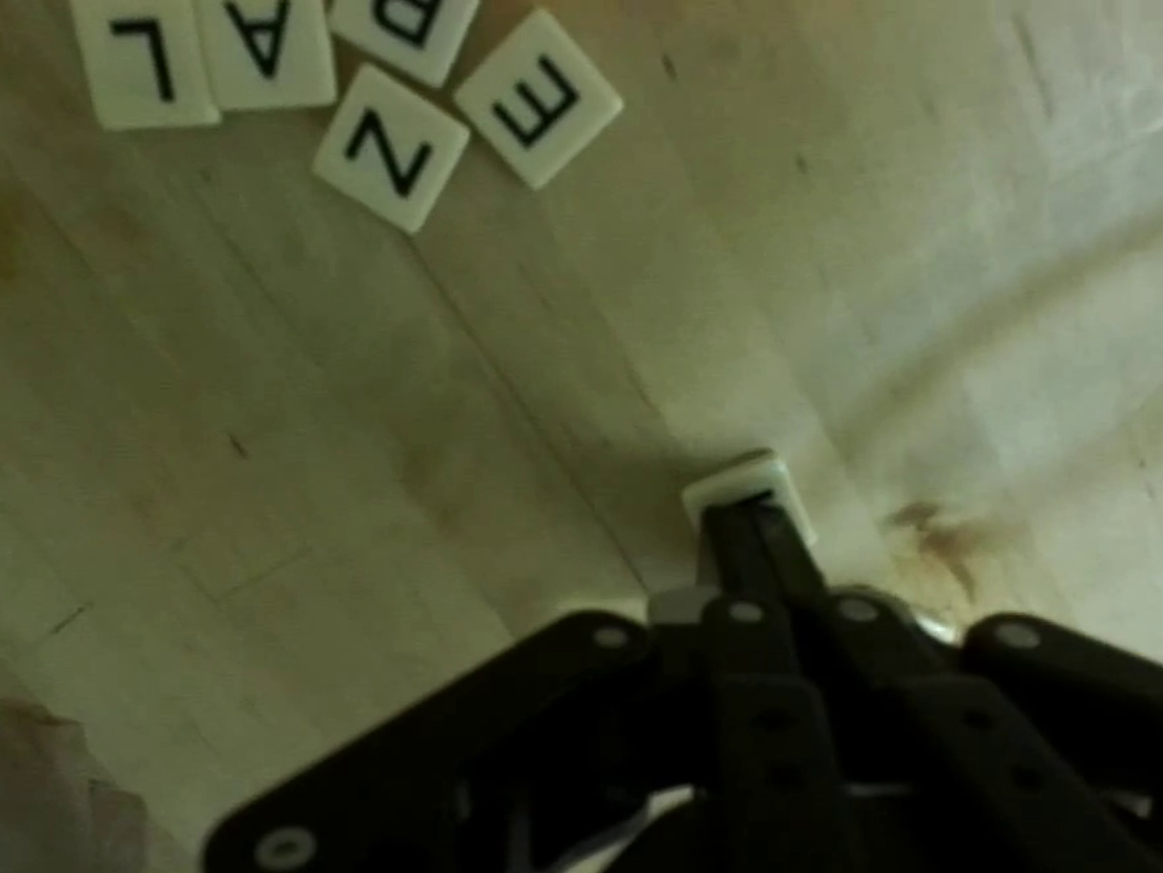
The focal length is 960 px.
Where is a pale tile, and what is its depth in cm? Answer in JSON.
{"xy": [538, 100], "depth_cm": 14.3}
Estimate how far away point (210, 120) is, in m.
0.146
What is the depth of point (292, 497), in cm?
17.6
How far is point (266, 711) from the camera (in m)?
0.196
